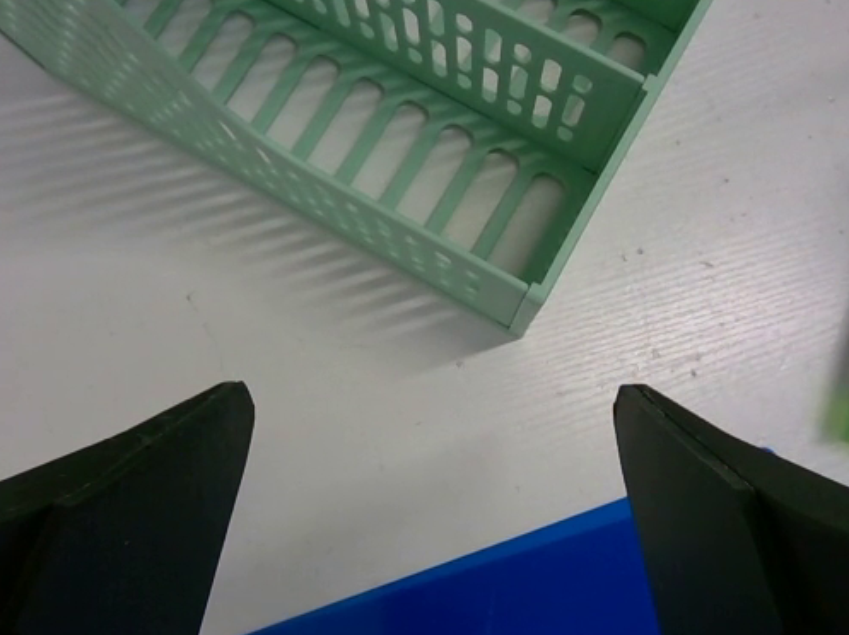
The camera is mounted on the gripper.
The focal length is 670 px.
What's the z-distance of the mint-green file rack located at [421, 111] from the camera?

approx. 30.1 cm

you're the gripper. is the blue folder located at [470, 632] less than 8 cm from your fingertips? True or false?

false

Where does the mint-green file rack located at [421, 111] sit laterally compared with the fingertips?

1.0 cm to the left

